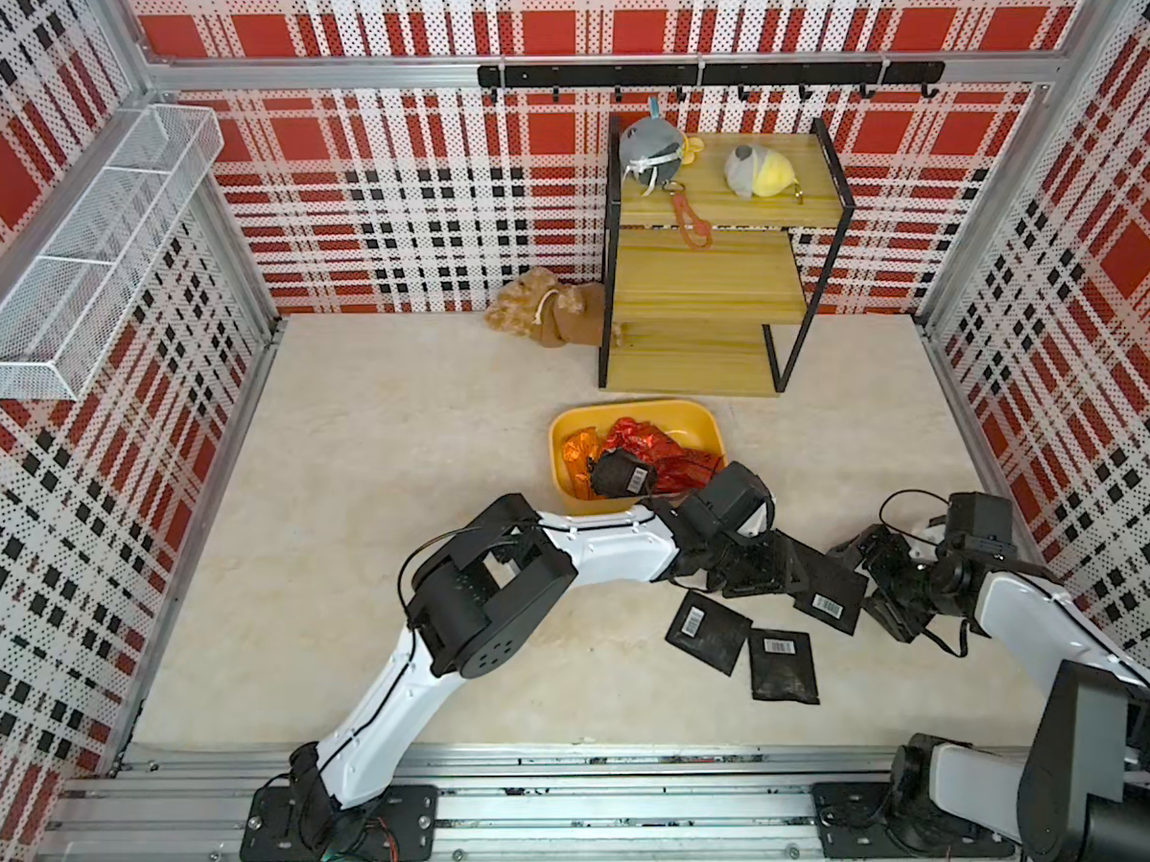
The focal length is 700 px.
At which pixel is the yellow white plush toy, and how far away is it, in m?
(752, 170), 0.866 m
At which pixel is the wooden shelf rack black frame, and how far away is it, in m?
(715, 244), 0.847 m
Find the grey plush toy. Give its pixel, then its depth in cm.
(651, 149), 86.7 cm
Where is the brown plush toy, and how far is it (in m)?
(556, 314), 1.111 m
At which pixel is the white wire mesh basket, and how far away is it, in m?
(49, 338), 0.697 m
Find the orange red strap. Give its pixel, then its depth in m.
(699, 233), 0.861 m
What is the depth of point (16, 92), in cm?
72.5
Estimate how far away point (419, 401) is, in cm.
113.3
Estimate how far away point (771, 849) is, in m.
0.744
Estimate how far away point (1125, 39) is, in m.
0.851
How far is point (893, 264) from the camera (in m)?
1.204
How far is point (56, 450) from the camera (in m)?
0.774
